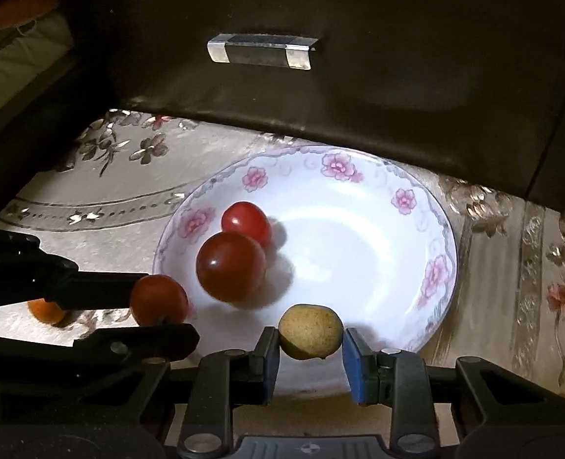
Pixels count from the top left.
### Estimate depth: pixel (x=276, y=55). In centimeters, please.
Pixel (x=276, y=55) sits about 24.8 centimeters away.

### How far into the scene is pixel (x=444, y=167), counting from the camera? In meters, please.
It's about 0.267 meters away.

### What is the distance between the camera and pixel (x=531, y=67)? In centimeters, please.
Roughly 17.6 centimeters.

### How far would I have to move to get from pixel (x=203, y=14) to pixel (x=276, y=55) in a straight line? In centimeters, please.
Roughly 8.4 centimeters.

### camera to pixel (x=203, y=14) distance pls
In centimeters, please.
Roughly 26.4 centimeters.

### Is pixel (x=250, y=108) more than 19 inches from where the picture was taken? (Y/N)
N

